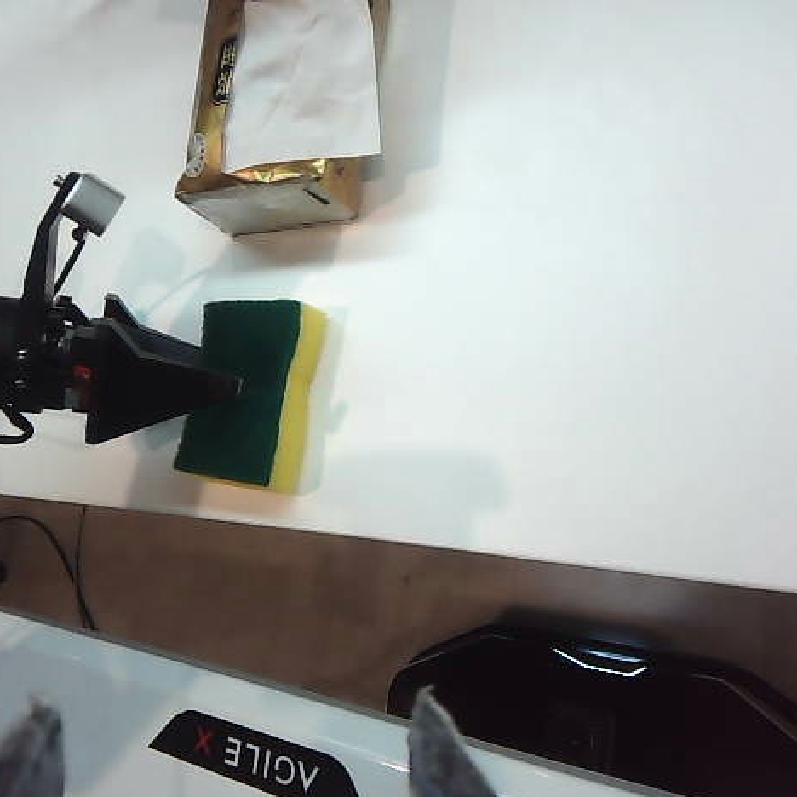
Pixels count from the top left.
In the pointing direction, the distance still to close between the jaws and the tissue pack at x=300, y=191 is 352 mm.
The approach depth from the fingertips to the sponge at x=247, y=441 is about 283 mm.
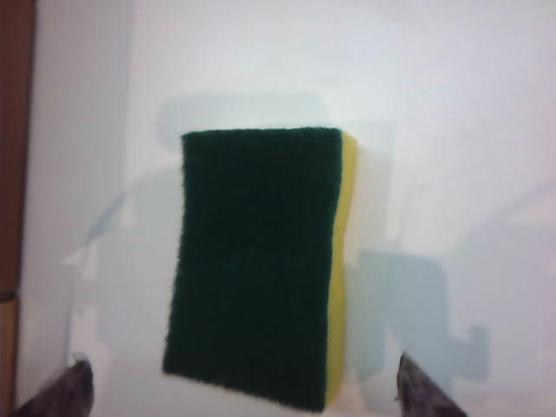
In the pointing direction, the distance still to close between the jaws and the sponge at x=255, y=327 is 47 mm.
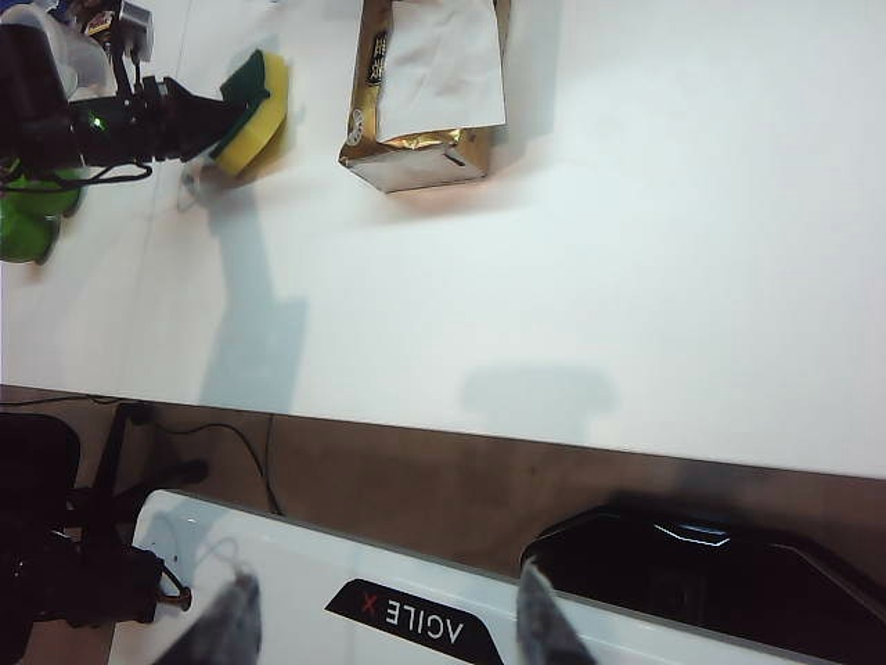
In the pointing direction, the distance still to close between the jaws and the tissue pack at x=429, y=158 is 356 mm.
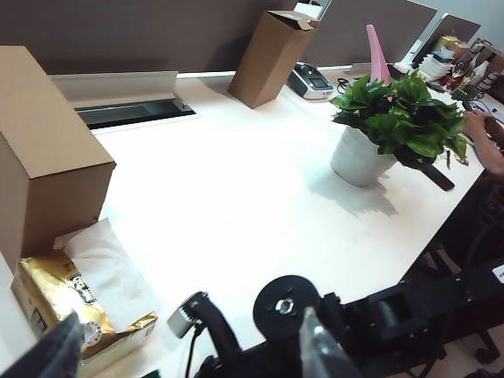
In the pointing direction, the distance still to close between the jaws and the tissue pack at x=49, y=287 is 240 mm.
